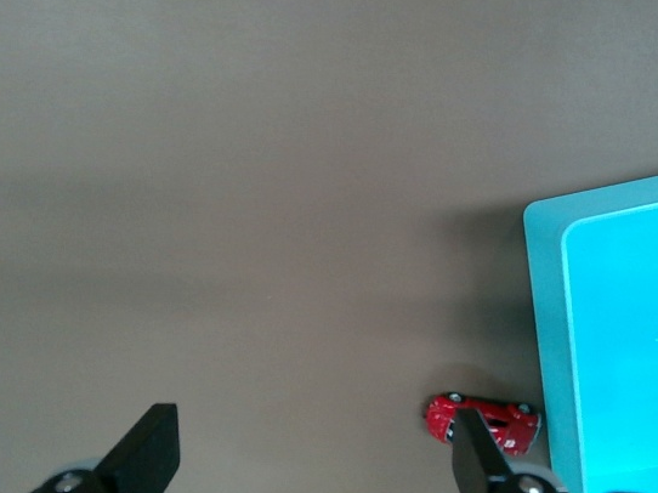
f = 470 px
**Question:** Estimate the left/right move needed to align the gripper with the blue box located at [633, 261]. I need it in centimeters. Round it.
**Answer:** right by 26

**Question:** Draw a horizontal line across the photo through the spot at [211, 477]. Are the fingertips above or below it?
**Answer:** above

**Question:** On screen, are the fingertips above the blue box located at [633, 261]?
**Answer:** no

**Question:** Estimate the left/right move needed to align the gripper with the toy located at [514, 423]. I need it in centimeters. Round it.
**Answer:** right by 16

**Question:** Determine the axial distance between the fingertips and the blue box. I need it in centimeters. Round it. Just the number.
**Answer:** 25

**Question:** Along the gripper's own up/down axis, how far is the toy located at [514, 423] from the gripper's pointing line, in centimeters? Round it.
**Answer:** down by 14

